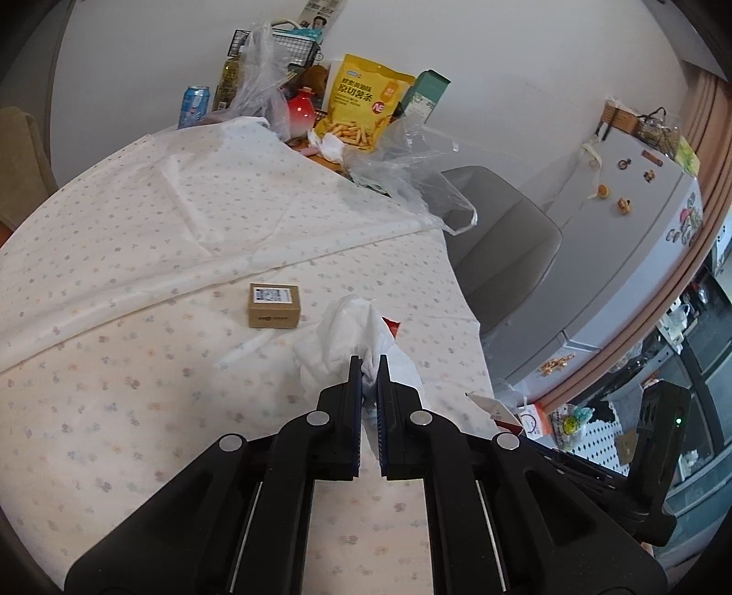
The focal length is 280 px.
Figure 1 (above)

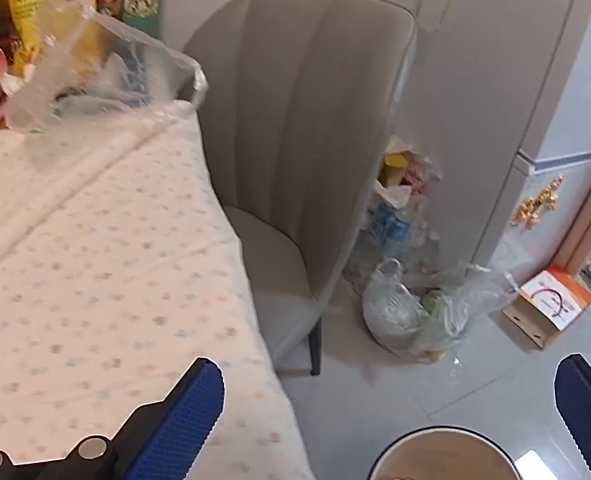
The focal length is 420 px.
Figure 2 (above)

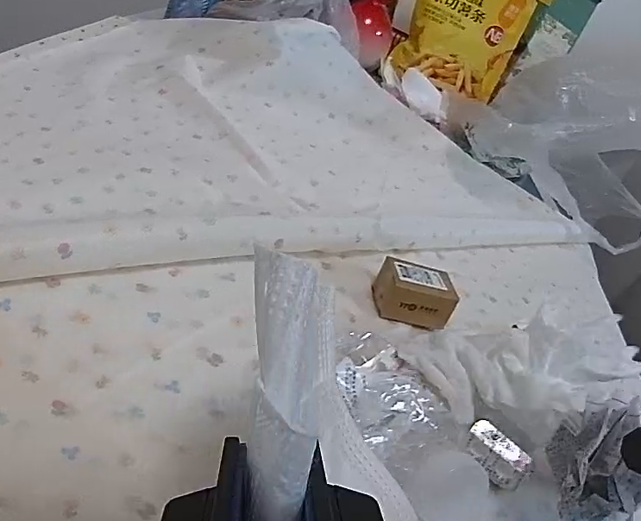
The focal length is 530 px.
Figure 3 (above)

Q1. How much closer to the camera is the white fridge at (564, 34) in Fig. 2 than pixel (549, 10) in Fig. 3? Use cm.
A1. 23 cm

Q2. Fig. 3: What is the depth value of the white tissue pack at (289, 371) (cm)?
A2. 11 cm

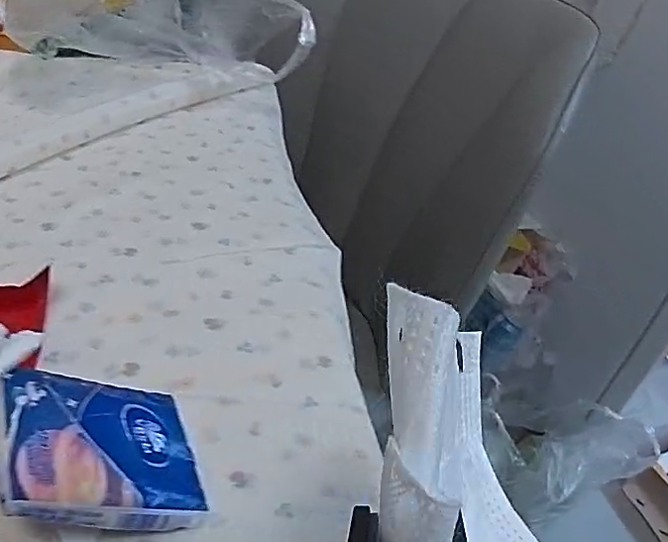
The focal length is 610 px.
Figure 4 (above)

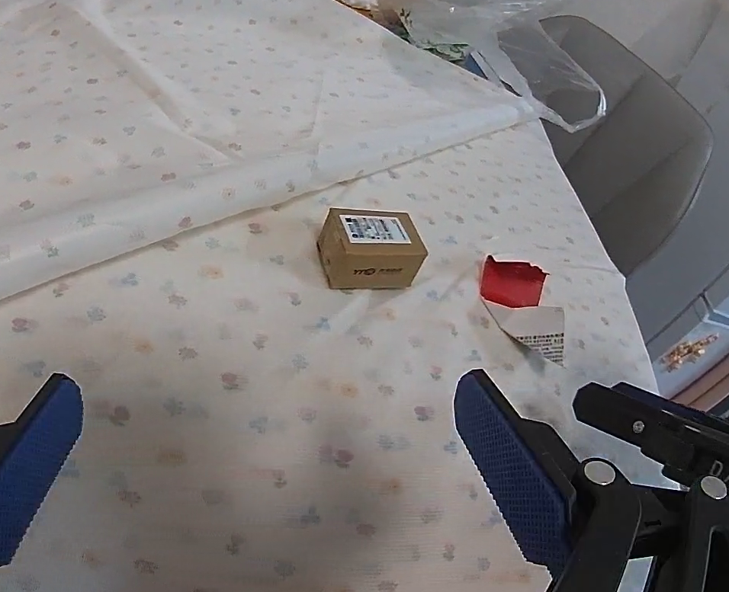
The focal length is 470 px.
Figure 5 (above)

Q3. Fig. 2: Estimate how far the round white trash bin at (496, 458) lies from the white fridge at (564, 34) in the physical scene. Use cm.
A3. 83 cm

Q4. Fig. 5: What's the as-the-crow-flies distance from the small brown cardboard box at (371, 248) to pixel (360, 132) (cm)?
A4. 12 cm

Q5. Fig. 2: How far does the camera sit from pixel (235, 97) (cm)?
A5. 77 cm

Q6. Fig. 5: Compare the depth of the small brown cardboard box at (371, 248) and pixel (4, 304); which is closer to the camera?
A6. pixel (4, 304)

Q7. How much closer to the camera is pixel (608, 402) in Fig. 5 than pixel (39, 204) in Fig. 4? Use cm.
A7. 15 cm

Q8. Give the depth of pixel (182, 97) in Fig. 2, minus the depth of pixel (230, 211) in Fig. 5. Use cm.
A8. 31 cm

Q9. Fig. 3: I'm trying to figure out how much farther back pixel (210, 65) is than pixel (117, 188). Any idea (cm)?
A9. 22 cm

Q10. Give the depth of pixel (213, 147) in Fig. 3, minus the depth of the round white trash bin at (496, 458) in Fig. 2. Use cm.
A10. -10 cm

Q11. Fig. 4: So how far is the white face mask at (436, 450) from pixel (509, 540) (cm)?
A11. 3 cm

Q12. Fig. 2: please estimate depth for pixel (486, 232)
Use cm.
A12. 104 cm

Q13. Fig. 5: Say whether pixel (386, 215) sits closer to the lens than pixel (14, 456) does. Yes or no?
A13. no

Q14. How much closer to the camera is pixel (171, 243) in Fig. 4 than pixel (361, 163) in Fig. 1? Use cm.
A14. 7 cm

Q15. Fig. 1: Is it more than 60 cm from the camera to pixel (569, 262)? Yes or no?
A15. yes

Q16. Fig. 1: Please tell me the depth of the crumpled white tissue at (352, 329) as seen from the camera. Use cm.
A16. 15 cm

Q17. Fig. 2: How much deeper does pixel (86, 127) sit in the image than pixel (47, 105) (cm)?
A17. 13 cm

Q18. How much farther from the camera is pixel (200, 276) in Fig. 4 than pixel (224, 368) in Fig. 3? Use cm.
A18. 7 cm

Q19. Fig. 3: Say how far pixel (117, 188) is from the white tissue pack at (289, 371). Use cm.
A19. 25 cm

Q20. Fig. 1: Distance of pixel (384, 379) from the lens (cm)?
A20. 10 cm

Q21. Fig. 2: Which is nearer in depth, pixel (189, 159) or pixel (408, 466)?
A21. pixel (189, 159)

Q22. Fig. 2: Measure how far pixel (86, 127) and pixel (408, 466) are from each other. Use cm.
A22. 73 cm

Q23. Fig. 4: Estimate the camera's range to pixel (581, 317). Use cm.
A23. 114 cm

